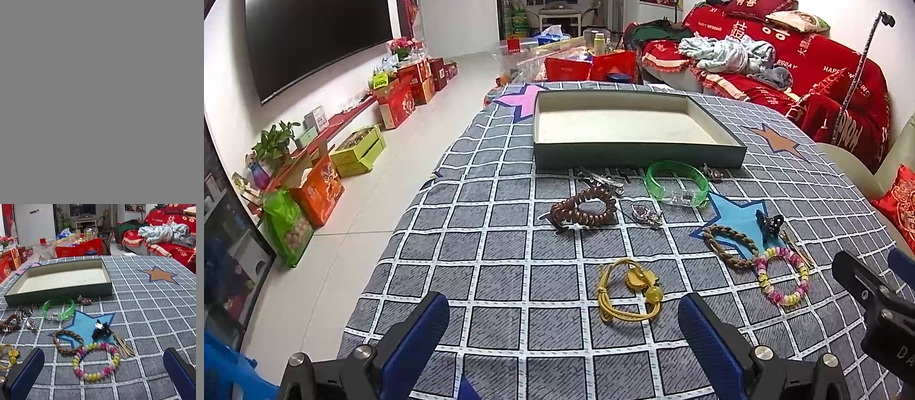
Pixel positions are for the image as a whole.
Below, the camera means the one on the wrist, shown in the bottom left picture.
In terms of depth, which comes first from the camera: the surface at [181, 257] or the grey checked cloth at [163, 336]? The grey checked cloth at [163, 336] sits closer.
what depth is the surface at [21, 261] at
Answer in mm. The camera is 2625mm from the surface at [21, 261].
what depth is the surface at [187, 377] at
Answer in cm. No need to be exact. 6cm.
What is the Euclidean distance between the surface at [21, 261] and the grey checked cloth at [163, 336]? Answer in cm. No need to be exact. Around 313cm.
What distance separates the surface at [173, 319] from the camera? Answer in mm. Estimated at 263mm.
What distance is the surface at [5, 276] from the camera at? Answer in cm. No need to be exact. I'd estimate 205cm.
